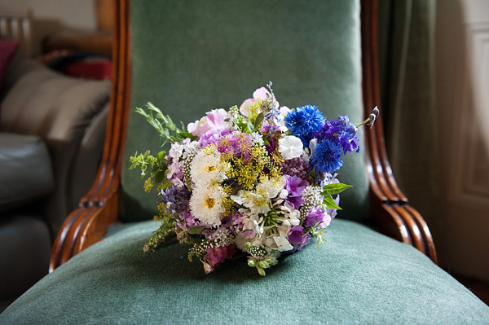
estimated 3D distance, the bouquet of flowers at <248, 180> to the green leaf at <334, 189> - 4.4 in
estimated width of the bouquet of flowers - 9.6 in
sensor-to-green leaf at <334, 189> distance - 27.8 in
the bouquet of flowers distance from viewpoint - 26.5 in
